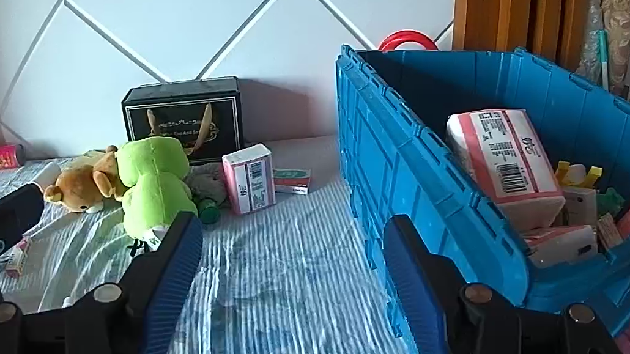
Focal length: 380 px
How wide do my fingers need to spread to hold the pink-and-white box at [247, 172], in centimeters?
Approximately 9.1 cm.
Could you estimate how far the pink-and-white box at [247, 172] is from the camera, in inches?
The camera is 27.2 in from the pink-and-white box at [247, 172].
